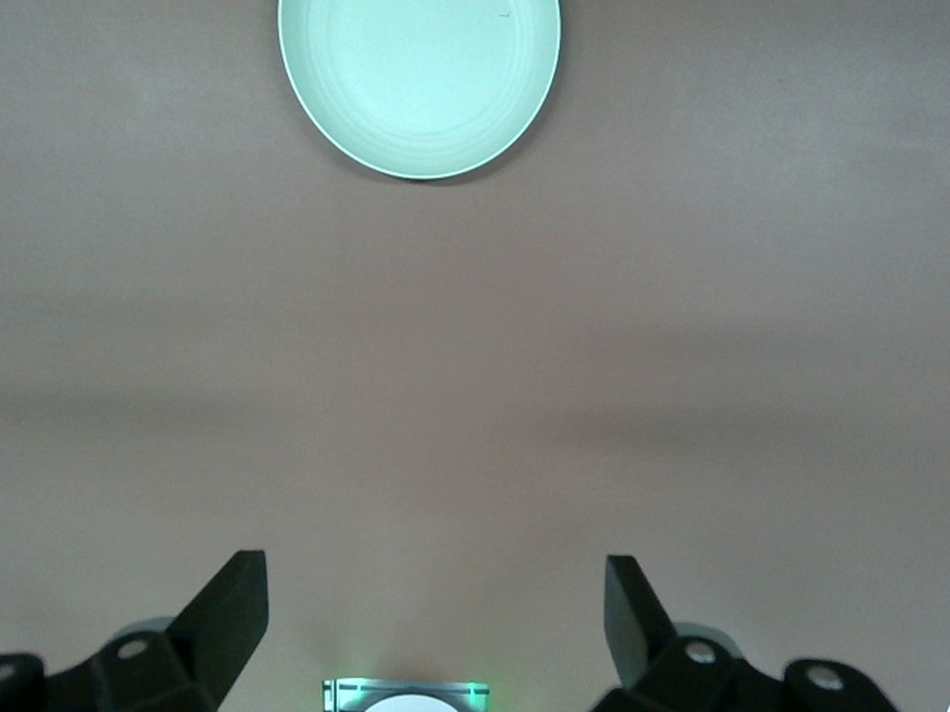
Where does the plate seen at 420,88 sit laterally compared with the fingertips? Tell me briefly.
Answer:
Approximately 3.5 cm left.
